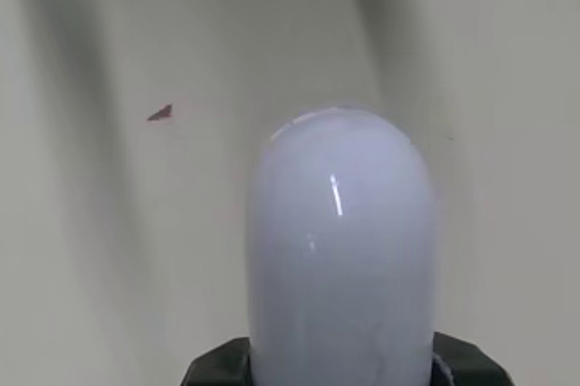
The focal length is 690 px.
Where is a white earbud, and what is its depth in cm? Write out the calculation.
Location: (343, 201)
Opposite edges: (250, 325), (432, 325)
Size in the image = 432 - 250 = 182 px
Real size ≈ 2.0 cm
Distance = focal length × real size / size in the image = 690 × 2.0 / 182 = 7.6 cm
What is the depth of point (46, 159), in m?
0.16
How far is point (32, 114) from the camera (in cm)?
16.3
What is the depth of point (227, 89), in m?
0.17
